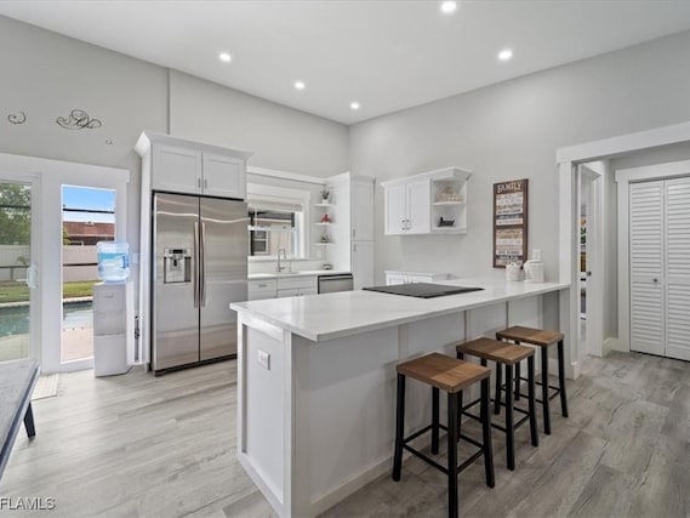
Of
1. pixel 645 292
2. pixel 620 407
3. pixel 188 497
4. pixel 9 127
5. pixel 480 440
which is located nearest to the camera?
pixel 188 497

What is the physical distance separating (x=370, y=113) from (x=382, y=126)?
26 cm

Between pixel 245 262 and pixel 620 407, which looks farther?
pixel 245 262

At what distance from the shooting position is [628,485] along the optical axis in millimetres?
1870

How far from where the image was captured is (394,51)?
3.56 meters

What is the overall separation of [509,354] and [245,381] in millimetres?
1616

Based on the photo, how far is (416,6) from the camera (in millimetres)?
2881

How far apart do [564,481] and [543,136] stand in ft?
10.5

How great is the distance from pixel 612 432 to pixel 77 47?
5.75 metres

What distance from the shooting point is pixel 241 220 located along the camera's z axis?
4.10 m

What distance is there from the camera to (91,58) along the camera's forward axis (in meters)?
3.73

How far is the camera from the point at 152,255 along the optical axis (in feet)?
12.2

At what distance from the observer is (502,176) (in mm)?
4016

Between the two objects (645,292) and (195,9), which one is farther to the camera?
(645,292)

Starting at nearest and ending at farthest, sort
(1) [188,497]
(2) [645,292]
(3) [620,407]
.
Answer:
(1) [188,497] < (3) [620,407] < (2) [645,292]

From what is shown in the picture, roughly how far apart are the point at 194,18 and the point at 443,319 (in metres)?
3.29

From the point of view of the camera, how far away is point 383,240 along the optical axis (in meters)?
5.40

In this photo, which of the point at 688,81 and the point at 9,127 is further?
the point at 9,127

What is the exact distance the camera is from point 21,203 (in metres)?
3.53

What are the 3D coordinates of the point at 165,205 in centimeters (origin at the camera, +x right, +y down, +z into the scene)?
(-179, -53, 364)

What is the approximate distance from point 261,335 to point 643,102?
376 centimetres

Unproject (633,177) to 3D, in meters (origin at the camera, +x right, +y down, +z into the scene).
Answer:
(3.38, -0.95, 4.04)

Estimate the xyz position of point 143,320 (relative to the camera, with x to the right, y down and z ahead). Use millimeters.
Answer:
(-2102, 648, 3823)
